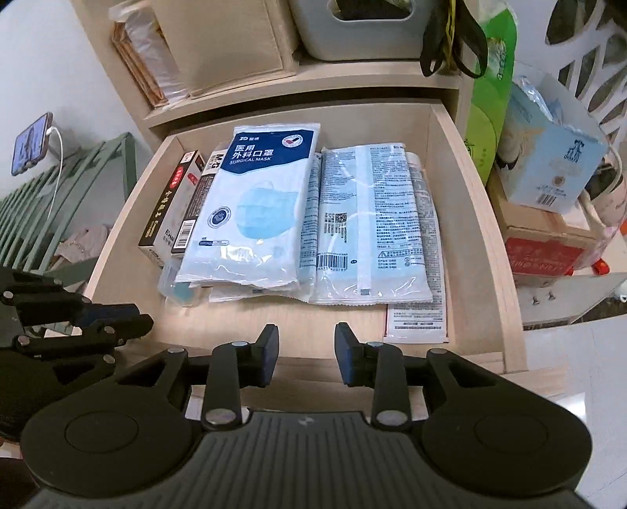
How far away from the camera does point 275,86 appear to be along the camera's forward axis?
0.269 meters

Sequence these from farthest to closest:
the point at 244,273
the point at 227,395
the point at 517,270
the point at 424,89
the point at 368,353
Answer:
the point at 517,270, the point at 424,89, the point at 244,273, the point at 368,353, the point at 227,395

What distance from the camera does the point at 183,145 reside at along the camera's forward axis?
13.87 inches

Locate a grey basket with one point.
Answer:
(372, 31)

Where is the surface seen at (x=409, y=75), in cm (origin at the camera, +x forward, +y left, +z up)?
(24.1, -10.6, 19.2)

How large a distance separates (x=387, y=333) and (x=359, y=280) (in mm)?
60

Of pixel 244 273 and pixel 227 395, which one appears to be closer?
pixel 227 395

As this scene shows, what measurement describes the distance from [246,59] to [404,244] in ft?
0.823

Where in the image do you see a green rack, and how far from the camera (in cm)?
(58, 195), 29.8 cm

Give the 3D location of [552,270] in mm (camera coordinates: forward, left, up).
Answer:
(450, -519, -17)

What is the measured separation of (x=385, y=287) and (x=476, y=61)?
0.800ft

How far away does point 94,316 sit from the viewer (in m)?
0.159

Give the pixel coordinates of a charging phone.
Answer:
(31, 144)

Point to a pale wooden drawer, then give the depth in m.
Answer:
(482, 234), 0.177 m

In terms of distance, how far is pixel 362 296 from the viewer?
23.2 centimetres

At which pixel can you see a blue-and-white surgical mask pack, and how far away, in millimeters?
(255, 211), 248 millimeters

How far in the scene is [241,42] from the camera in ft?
0.764

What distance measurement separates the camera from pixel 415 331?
24.6cm

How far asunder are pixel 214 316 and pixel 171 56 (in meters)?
0.310

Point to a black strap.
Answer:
(473, 40)

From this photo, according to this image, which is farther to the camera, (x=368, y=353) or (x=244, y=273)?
(x=244, y=273)

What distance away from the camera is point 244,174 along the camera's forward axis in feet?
0.899

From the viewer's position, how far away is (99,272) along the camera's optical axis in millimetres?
233
